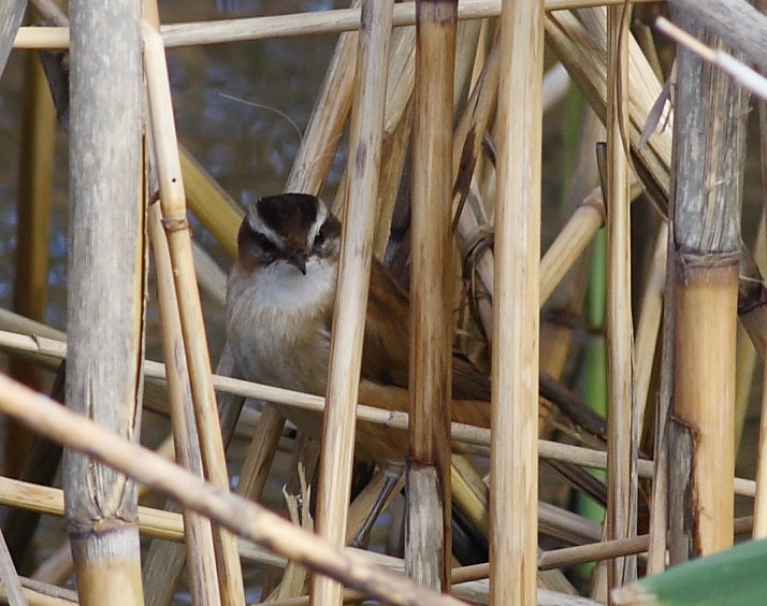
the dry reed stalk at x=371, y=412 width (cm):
0.5
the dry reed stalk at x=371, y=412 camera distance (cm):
50.6
